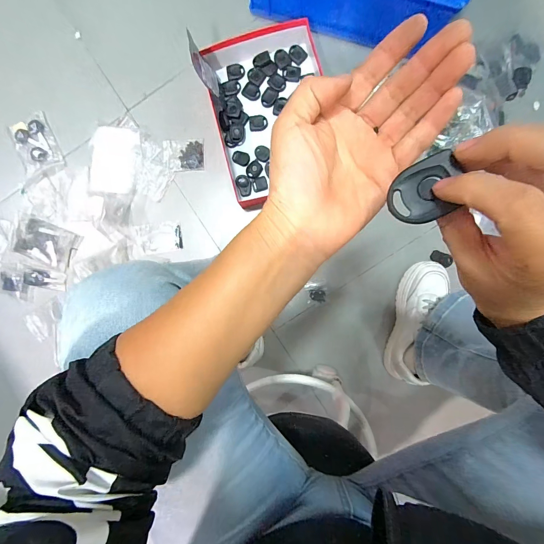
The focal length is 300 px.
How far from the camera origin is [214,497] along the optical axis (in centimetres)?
26.8

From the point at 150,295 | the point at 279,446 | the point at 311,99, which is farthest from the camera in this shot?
the point at 279,446

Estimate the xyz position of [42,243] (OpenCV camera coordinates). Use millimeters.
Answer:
(-522, -66, 673)

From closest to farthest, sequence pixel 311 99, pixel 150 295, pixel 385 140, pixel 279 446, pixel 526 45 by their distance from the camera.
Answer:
pixel 311 99 → pixel 385 140 → pixel 150 295 → pixel 279 446 → pixel 526 45

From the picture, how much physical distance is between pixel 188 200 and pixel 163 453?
0.570 metres

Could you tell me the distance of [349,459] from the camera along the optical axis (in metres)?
0.450

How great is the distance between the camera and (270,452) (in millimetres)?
326

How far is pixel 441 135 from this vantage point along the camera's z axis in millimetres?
593

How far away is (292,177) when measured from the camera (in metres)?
0.163

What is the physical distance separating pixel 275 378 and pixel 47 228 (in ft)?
1.987

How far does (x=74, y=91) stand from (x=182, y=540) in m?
0.845

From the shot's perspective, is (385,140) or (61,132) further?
(61,132)

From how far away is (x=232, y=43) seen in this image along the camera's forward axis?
0.614 metres

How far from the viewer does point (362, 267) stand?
25.08 inches

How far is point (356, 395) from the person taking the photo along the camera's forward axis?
2.126 ft

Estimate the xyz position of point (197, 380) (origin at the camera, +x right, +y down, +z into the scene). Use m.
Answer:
(-0.044, 0.063, 0.173)

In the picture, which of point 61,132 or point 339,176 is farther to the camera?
point 61,132

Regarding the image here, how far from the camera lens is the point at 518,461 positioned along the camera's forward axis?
0.873 ft

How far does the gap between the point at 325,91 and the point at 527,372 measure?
8.17 inches

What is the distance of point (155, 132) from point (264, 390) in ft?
2.052

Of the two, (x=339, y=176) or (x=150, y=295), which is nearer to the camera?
(x=339, y=176)

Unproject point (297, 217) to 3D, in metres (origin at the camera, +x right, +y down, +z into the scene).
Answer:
(0.015, -0.031, 0.167)

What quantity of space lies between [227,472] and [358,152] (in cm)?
28.9
